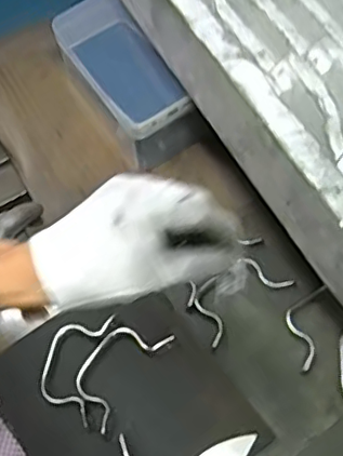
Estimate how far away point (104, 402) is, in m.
0.536
